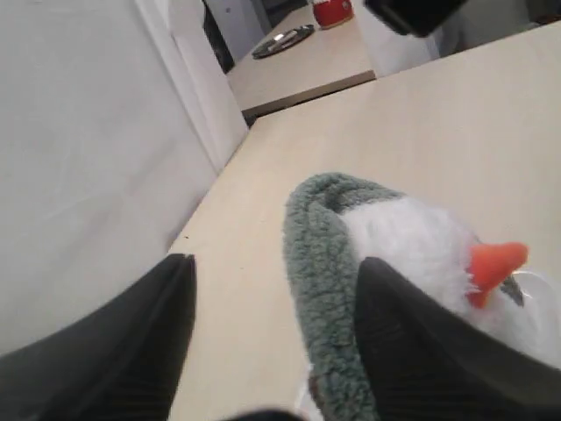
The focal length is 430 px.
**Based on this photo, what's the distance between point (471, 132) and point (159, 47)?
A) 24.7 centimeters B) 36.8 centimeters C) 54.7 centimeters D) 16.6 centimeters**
C) 54.7 centimeters

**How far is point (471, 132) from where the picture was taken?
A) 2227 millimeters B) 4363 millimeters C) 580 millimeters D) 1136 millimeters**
C) 580 millimeters

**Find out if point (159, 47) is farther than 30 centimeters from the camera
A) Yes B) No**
A) Yes

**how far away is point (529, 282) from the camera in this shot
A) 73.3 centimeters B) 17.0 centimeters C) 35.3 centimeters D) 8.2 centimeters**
C) 35.3 centimeters

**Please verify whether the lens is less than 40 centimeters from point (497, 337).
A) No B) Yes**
B) Yes

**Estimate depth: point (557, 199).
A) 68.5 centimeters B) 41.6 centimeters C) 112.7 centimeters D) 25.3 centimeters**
B) 41.6 centimeters

